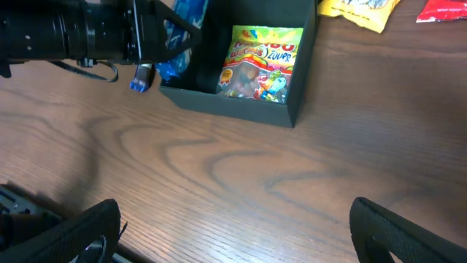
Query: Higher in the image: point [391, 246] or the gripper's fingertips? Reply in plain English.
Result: In the image, the gripper's fingertips appear higher than point [391, 246].
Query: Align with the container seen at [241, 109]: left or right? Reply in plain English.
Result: In the photo, the container seen at [241, 109] is found to the right of the gripper.
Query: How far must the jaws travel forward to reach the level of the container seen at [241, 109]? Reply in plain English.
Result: The gripper's remaining advance to be level with the container seen at [241, 109] is 25.3 centimetres.
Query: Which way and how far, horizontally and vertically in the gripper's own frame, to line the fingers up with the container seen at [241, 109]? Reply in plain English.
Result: To center the container seen at [241, 109] on the tool axis, the gripper moves 1.2 centimetres to the right and 4.5 centimetres down.
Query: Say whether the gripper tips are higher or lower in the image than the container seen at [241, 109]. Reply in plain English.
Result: In the image, the gripper tips appear lower than the container seen at [241, 109].
